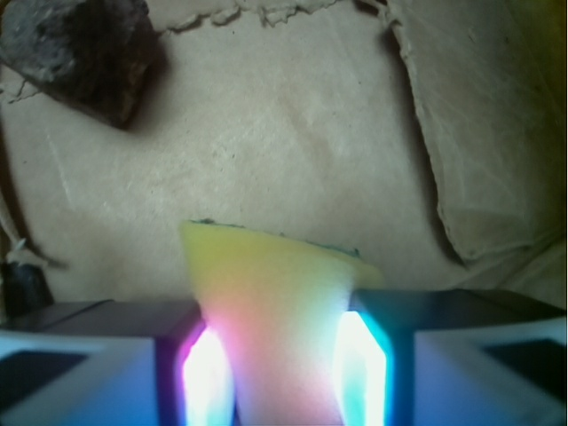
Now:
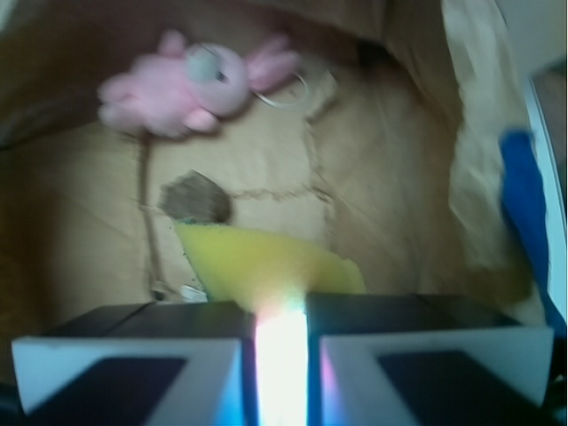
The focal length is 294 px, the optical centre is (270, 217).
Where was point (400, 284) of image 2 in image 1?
[550, 176]
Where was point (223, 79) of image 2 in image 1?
out of view
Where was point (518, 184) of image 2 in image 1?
out of view
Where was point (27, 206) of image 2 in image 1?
out of view
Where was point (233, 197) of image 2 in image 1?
[174, 31]
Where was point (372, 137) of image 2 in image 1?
out of view
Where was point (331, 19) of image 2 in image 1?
out of view
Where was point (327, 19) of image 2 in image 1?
out of view
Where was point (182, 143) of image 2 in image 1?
out of view
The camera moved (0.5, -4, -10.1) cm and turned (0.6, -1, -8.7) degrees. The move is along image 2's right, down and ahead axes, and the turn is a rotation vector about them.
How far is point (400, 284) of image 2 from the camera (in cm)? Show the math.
Match in image 1: (550, 176)
Lens distortion: too large to triangulate
Estimated depth ≈ 17.8 cm
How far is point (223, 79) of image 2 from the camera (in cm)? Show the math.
Match in image 1: out of view, so can't triangulate
Estimated depth ≈ 15.3 cm
